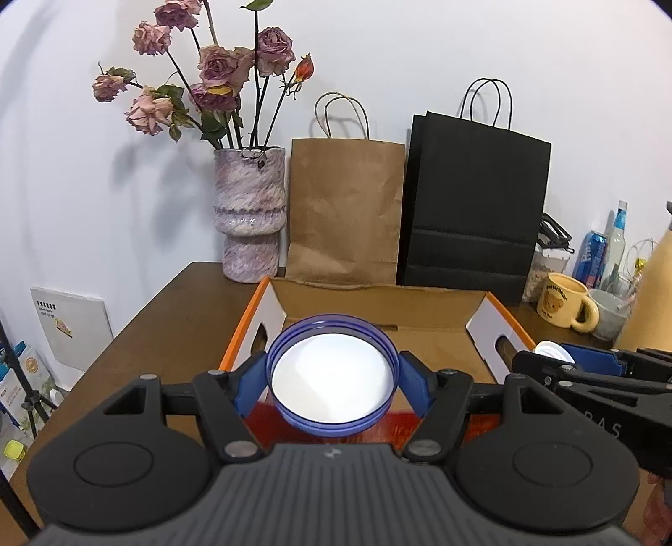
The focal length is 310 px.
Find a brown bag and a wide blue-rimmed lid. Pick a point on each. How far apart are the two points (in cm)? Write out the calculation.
Brown bag: at (346, 185), depth ≈ 53.0 cm
Wide blue-rimmed lid: at (318, 325), depth ≈ 16.1 cm
Gap in the image plane ≈ 19.2 cm
Depth gap = 53.0 - 16.1 = 36.9 cm
Total distance = sqrt(gap in the image plane^2 + depth gap^2) = sqrt(19.2^2 + 36.9^2) = 41.6 cm
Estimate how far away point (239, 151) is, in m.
0.445
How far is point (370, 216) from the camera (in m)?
0.540
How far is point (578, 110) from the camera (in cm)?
47.6
